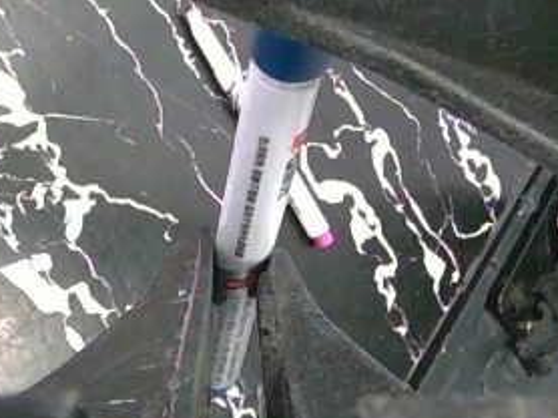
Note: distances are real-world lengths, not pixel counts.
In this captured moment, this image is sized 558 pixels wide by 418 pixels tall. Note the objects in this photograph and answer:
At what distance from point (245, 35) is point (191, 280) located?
0.270 meters

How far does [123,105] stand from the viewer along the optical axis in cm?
32.6

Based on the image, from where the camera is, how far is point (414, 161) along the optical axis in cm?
44.8

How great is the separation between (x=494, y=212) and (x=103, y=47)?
0.276 meters

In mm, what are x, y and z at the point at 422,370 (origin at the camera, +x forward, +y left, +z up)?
(434, -77, -87)

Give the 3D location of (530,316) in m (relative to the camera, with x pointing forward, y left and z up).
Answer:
(0.497, -0.155, -0.066)

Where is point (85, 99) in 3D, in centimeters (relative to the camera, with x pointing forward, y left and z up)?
(31.4, 7.8, 4.4)

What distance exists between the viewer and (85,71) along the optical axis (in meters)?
0.315

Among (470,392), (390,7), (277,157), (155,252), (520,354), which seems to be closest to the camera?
(390,7)

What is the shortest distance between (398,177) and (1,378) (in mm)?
240

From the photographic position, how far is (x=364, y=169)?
1.377 feet

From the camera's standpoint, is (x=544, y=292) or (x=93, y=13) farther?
(x=544, y=292)

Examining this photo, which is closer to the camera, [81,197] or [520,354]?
[81,197]

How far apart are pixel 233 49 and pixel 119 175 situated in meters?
0.089

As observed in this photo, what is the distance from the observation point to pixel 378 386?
8.5 centimetres

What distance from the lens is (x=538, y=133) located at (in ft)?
0.314

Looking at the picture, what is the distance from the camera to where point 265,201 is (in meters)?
0.123

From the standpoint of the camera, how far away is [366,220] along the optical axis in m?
0.416

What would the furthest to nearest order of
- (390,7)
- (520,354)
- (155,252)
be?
(520,354), (155,252), (390,7)

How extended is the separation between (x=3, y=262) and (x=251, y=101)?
20.6cm

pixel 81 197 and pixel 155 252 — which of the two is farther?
pixel 155 252

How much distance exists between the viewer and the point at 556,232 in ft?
1.694

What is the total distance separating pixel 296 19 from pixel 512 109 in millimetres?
30
